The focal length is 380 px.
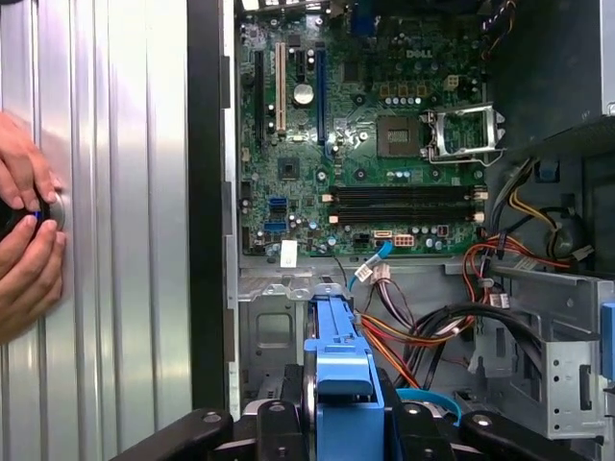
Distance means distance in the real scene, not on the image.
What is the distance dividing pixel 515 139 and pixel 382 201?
130mm

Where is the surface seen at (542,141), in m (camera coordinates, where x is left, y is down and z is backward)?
(-0.190, -0.076, -0.304)

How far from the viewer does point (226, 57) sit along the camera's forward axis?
8.94 inches

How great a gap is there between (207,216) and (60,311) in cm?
27.9

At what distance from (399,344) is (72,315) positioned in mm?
334

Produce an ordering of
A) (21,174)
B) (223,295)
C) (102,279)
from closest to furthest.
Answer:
(223,295)
(21,174)
(102,279)

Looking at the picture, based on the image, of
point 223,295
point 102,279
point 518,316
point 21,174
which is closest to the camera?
point 223,295

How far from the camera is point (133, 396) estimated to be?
395mm

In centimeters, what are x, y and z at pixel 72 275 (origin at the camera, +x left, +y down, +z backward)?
(24.7, 4.2, -39.6)

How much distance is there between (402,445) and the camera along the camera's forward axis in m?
0.09

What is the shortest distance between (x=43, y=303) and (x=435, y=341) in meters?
0.38

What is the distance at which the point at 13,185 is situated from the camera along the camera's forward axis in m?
0.34

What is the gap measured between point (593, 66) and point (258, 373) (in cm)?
37.7

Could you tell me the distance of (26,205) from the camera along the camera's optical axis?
0.35 m

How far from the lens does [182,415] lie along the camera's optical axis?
1.293 feet

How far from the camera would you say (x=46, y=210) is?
0.38 m

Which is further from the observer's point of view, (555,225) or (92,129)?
(92,129)

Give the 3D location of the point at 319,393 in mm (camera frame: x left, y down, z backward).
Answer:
(-4, 49, -116)

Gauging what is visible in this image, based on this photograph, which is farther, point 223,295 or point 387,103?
point 387,103

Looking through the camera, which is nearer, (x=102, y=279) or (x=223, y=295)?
(x=223, y=295)

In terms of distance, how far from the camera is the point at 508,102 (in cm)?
34.9

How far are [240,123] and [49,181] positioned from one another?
7.91 inches

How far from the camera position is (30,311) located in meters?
0.37
